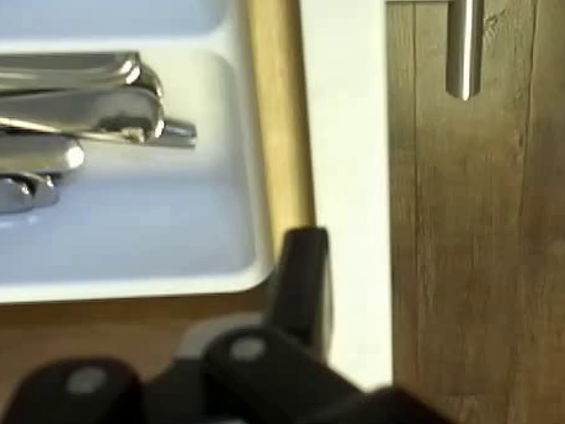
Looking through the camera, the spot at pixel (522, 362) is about 1382 mm away.
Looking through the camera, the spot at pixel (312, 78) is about 221 mm away.
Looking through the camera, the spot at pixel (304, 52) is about 217 mm away.
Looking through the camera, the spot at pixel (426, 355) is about 1379 mm away.
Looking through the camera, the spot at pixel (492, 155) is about 1184 mm away.
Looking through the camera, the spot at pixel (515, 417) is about 1448 mm away.
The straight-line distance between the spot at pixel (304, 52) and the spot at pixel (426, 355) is 1210 mm.
